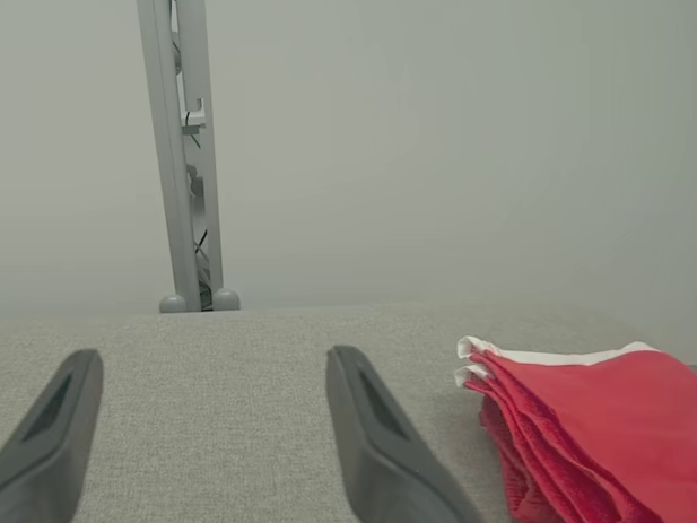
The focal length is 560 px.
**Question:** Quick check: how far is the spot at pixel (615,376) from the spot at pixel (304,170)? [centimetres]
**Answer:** 47.6 cm

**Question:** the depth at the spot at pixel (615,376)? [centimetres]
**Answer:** 35.7 cm from the camera.

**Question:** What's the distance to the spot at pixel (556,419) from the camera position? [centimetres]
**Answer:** I'd say 28.6 cm.

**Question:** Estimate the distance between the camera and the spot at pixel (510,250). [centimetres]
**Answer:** Its depth is about 84.4 cm.

